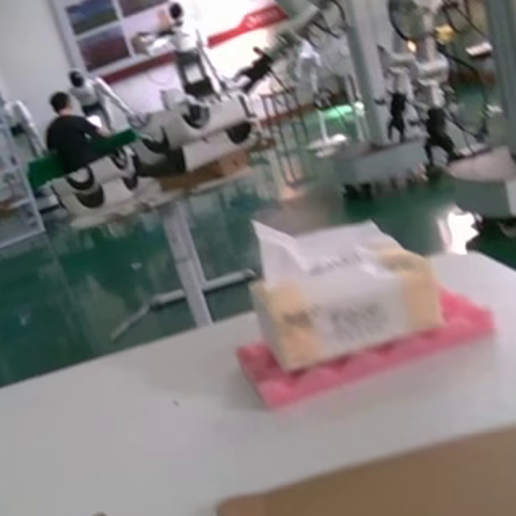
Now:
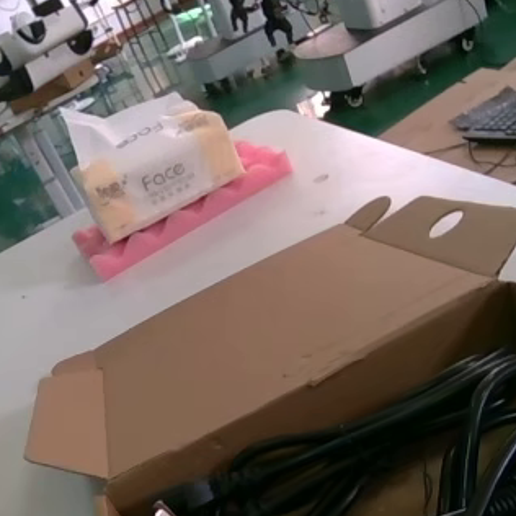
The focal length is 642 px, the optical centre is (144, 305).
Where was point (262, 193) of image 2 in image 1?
[457, 349]
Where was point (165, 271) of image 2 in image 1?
[343, 417]
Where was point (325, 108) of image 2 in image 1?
[474, 232]
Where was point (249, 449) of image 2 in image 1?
out of view
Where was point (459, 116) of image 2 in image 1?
out of view
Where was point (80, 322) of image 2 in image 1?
[243, 453]
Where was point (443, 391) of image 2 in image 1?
out of view
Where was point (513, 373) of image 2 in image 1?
out of view
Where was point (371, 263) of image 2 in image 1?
out of view
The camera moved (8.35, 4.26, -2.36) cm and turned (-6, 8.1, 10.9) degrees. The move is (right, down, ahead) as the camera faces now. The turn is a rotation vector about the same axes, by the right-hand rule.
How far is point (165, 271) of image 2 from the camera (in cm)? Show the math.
In image 1: (343, 417)
Lens distortion: small
Without the rotation = (343, 417) rotated by (6, -8.1, -10.9) degrees = (256, 317)
Disparity in x = 256 - 165 = 91 px
Pixels from centre = 256 - 144 = 112 px
Depth = (focal length * move right - pixels from centre * move ahead) / disparity = (642 * 8.35 - 112 * (-2.36)) / 91 = (5360.7 - (-264.32)) / 91 = 5625.02 / 91 = 61.8 cm
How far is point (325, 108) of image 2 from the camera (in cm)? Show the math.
In image 1: (474, 232)
Lens distortion: small
Without the rotation = (474, 232) rotated by (6, -8.1, -10.9) degrees = (348, 118)
Disparity in x = 348 - 325 = 23 px
Pixels from centre = 348 - 144 = 204 px
Depth = (focal length * move right - pixels from centre * move ahead) / disparity = (642 * 8.35 - 204 * (-2.36)) / 23 = (5360.7 - (-481.44)) / 23 = 5842.14 / 23 = 254.0 cm
